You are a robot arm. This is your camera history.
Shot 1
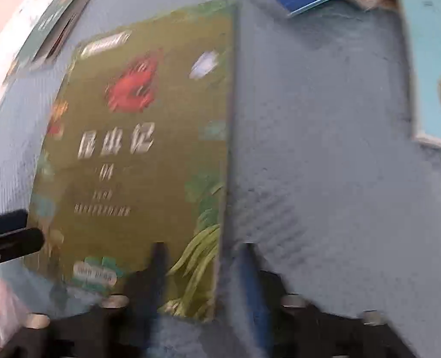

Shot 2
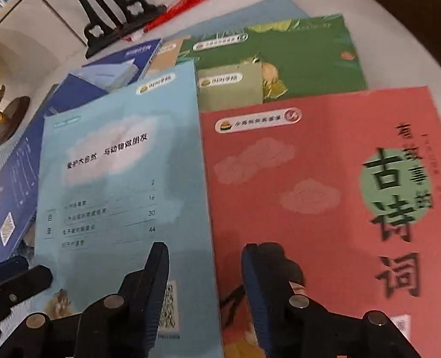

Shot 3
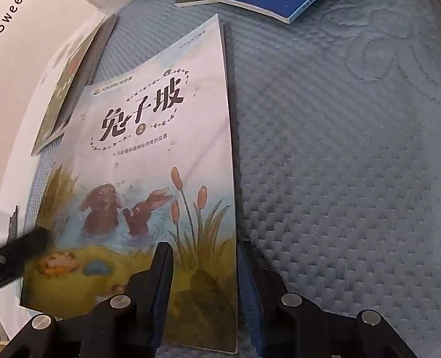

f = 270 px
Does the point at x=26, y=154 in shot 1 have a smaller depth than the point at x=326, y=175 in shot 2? No.
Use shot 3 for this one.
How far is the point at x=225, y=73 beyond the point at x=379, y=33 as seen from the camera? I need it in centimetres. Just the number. 5.2
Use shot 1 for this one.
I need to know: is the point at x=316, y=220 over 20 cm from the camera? No.
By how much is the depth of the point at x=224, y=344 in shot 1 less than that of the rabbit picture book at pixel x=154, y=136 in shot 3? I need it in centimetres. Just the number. 6.4
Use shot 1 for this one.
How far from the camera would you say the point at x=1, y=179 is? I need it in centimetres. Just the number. 21.0
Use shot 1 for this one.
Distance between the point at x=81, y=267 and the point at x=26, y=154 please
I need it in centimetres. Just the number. 13.5
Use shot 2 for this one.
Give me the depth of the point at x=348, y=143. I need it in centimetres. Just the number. 14.9
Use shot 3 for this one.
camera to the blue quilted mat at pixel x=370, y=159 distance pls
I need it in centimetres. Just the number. 10.2
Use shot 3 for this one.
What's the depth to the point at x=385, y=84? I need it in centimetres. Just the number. 10.5
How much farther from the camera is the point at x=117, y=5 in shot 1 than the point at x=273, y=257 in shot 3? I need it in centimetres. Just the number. 11.3
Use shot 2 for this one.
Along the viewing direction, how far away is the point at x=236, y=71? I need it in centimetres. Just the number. 20.8
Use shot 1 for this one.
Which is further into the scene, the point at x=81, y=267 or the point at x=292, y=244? point at x=81, y=267
